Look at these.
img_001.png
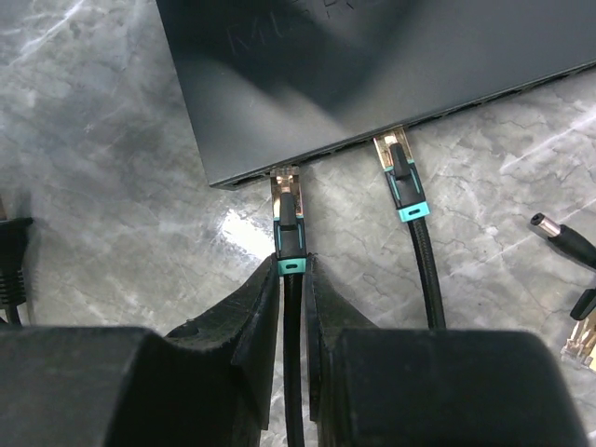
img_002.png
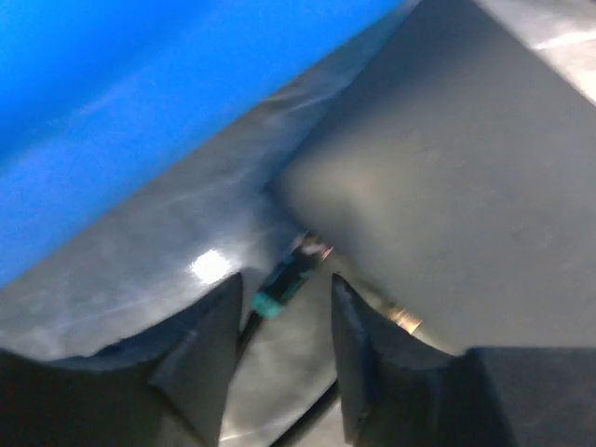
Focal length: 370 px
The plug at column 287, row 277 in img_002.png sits 0.144 m from the camera.
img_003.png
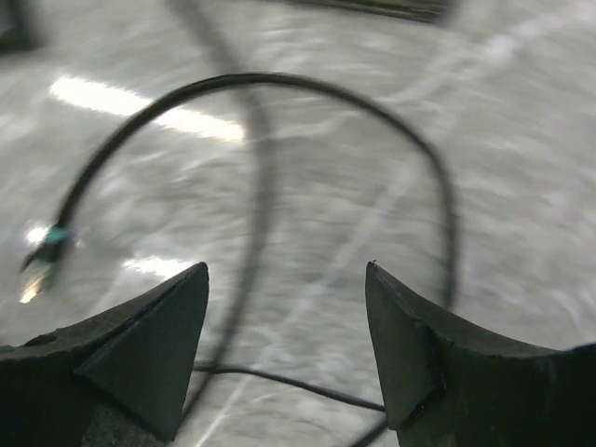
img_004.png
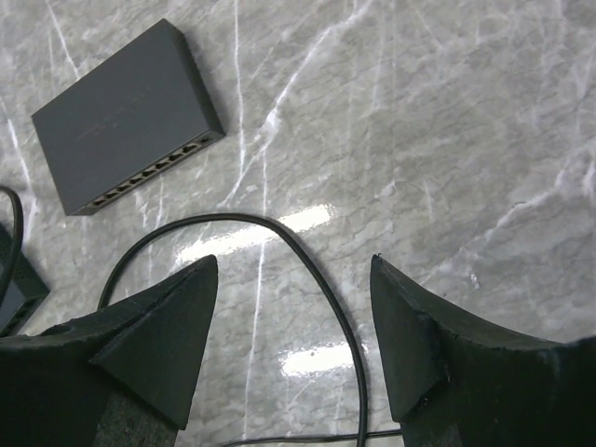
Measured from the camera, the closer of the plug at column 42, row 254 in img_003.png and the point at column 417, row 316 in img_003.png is the point at column 417, row 316 in img_003.png.
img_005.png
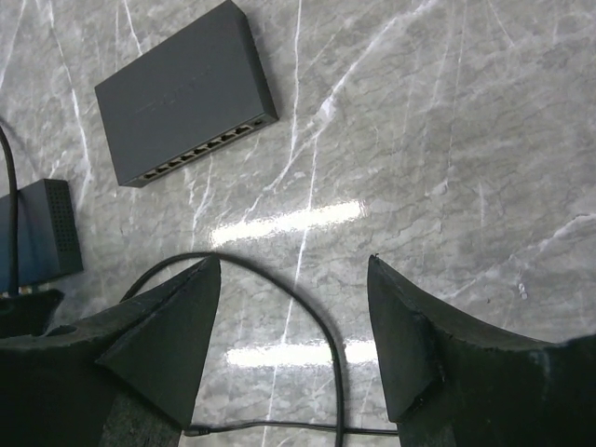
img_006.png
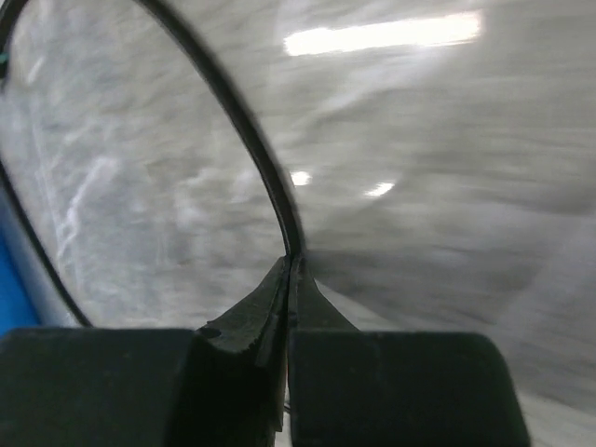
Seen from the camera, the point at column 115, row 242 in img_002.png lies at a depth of 0.150 m.
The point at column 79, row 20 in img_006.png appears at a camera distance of 0.179 m.
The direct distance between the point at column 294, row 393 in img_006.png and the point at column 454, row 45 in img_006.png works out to 0.096 m.
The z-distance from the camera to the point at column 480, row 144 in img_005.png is 0.243 m.
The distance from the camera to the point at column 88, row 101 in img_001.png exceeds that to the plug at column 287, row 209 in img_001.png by 0.035 m.
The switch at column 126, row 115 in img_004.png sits 0.296 m from the camera.
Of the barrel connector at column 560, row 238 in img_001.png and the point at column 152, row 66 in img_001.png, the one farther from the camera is the point at column 152, row 66 in img_001.png.
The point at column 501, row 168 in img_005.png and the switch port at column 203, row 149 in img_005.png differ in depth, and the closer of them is the point at column 501, row 168 in img_005.png.
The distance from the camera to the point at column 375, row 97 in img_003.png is 0.224 m.
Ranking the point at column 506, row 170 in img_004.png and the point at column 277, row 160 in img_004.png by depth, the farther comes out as the point at column 277, row 160 in img_004.png.
